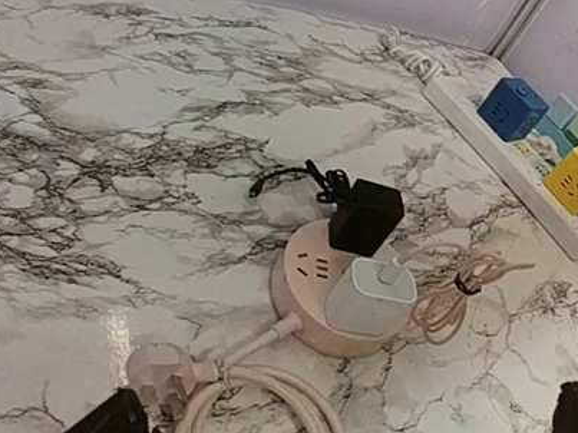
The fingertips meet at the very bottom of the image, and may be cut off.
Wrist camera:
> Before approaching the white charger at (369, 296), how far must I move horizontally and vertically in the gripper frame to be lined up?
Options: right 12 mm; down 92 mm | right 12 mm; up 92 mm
right 12 mm; down 92 mm
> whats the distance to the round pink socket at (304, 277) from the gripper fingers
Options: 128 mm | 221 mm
221 mm
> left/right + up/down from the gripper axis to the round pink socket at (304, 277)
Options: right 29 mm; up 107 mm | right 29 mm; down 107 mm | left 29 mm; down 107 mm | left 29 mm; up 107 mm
left 29 mm; down 107 mm
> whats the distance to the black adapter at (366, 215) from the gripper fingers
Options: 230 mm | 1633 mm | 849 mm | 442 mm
230 mm
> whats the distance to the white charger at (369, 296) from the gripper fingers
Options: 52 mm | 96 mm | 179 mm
179 mm
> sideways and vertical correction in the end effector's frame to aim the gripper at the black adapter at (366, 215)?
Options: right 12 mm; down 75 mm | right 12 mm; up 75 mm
right 12 mm; down 75 mm
